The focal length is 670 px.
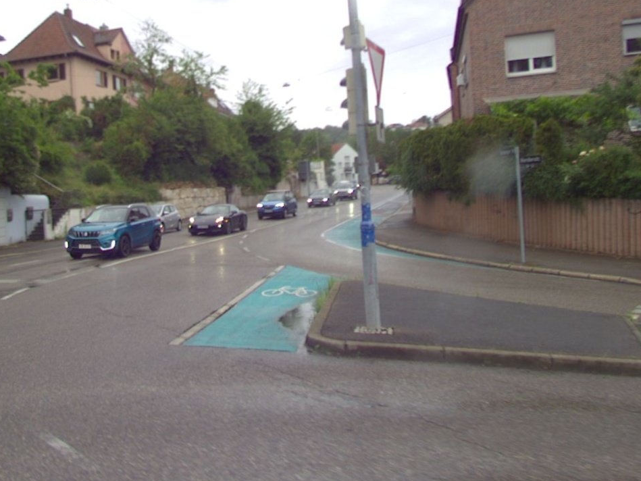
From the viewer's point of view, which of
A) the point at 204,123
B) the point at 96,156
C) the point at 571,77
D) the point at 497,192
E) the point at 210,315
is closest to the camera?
the point at 210,315

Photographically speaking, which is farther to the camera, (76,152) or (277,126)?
(277,126)

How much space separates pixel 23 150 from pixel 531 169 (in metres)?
20.4

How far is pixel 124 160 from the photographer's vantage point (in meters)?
40.0

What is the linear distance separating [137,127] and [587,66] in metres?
26.2

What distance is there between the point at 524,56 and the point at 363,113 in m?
22.8

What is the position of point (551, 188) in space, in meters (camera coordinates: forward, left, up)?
(21.65, -6.75, 1.54)

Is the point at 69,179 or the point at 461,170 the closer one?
the point at 461,170

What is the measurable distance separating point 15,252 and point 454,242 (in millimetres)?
19000

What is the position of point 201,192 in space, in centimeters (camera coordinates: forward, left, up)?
(5169, 930, 365)

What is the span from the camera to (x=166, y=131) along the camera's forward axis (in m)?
46.2

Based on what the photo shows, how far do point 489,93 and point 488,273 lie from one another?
1237cm

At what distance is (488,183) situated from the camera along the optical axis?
940 inches

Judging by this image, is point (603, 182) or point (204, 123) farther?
point (204, 123)

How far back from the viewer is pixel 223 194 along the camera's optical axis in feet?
193

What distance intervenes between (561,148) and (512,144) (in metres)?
1.76

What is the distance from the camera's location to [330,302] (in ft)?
41.5

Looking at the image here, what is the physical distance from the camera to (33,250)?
2997cm

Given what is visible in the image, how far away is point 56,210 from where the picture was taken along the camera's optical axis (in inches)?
1297

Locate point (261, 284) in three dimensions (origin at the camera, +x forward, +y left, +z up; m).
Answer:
(15.65, 1.41, -0.99)

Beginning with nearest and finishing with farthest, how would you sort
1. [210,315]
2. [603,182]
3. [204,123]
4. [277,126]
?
[210,315] < [603,182] < [204,123] < [277,126]

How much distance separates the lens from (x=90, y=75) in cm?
5273

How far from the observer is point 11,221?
28.8 metres
